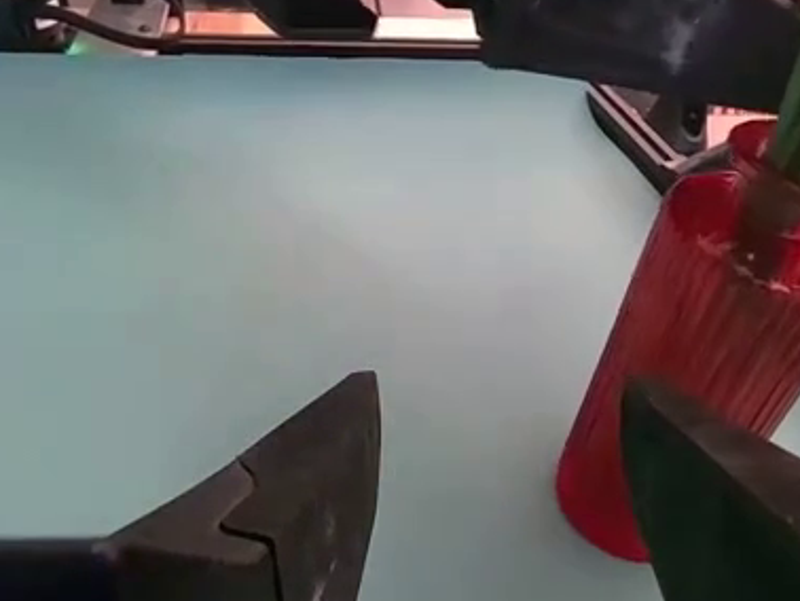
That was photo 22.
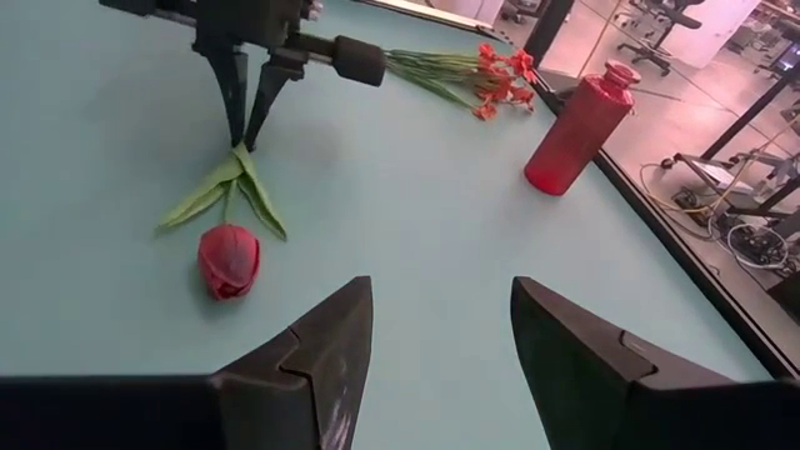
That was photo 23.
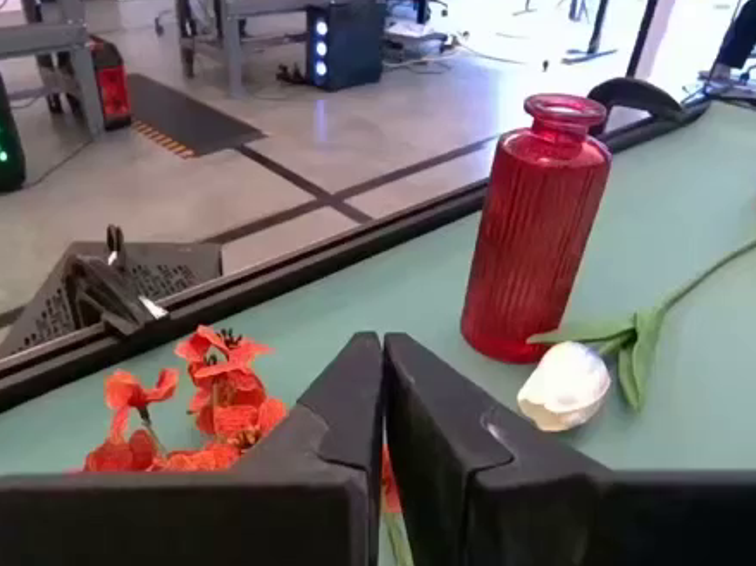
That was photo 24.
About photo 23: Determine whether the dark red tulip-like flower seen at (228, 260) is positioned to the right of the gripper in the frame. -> no
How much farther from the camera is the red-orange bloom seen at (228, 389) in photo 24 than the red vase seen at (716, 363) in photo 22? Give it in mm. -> 35
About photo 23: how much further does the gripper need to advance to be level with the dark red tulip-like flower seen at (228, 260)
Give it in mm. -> 102
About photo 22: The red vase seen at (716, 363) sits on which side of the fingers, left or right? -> right
